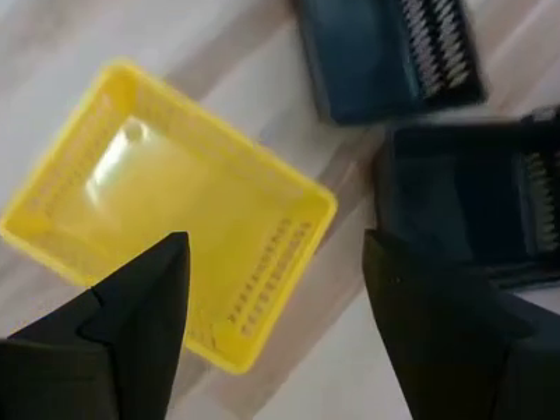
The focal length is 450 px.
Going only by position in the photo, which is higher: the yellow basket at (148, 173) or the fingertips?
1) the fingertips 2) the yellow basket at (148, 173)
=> 2) the yellow basket at (148, 173)
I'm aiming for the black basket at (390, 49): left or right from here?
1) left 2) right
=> 2) right
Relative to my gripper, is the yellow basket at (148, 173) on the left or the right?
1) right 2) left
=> 2) left
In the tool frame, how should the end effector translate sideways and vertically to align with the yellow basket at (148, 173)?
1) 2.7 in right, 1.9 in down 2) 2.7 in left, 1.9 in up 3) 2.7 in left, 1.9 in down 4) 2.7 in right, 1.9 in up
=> 3) 2.7 in left, 1.9 in down
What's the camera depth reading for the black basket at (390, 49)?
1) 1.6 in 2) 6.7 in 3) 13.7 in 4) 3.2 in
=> 3) 13.7 in
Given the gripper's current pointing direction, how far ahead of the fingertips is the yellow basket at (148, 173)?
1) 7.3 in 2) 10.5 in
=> 1) 7.3 in
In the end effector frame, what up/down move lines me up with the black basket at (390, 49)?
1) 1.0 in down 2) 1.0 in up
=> 2) 1.0 in up
